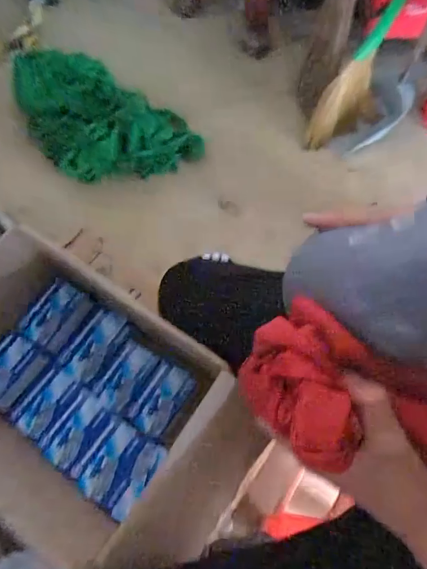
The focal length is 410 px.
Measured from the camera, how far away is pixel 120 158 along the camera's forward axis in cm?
123.2

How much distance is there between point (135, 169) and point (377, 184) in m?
0.771

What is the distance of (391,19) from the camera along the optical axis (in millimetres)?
1218

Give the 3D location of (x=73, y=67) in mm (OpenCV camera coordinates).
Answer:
(-364, -565, 1066)

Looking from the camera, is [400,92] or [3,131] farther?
[3,131]

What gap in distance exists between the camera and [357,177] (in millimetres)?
1287

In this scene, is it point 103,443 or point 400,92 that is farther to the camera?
point 400,92

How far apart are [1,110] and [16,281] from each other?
1417 mm

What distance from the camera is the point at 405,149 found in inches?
49.73

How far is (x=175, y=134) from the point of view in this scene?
1.241 meters

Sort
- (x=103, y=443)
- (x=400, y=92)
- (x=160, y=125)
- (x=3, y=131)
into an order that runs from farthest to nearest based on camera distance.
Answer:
(x=3, y=131)
(x=400, y=92)
(x=160, y=125)
(x=103, y=443)

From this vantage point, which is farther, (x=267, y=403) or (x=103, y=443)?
(x=103, y=443)

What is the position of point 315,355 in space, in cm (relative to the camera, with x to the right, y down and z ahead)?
(6.5, 4.6, 26.1)

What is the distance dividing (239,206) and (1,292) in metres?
0.891

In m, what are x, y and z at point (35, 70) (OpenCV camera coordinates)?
(-0.452, -0.544, 1.041)

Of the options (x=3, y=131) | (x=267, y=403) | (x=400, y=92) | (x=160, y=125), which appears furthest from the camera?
(x=3, y=131)

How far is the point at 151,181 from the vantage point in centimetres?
131.2

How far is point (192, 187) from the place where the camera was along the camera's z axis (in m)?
1.309

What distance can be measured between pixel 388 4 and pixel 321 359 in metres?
1.335

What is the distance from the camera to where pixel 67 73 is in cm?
106.2

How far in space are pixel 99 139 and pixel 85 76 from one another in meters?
0.162

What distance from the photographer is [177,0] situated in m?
1.602

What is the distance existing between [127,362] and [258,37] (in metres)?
1.471
